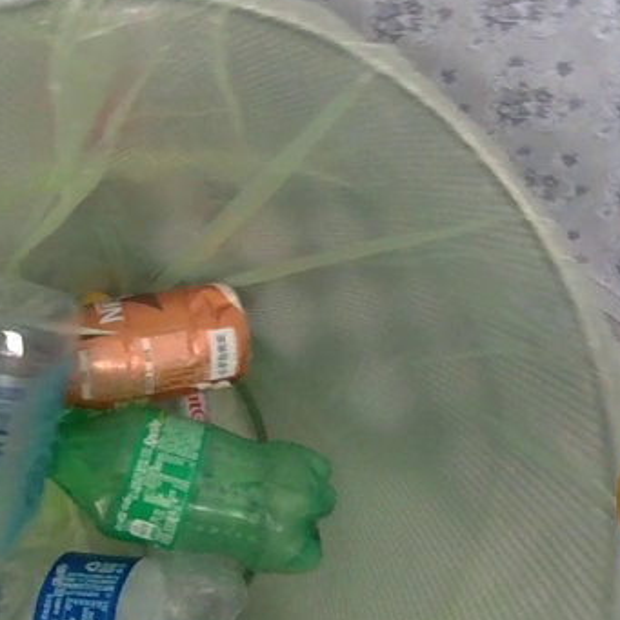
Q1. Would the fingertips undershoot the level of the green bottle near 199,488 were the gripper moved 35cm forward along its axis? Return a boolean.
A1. False

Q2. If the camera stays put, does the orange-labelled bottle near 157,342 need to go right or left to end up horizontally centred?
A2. right

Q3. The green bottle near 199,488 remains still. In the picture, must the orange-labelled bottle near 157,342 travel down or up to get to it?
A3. down

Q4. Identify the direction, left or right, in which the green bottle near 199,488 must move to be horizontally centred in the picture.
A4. right

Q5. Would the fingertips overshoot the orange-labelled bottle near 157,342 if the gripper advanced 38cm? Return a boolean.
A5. True

